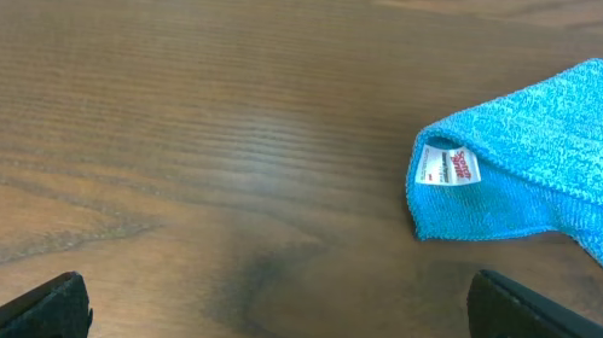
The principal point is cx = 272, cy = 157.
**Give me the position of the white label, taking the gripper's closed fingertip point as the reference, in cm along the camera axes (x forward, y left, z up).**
(10.6, -9.1, 3.0)

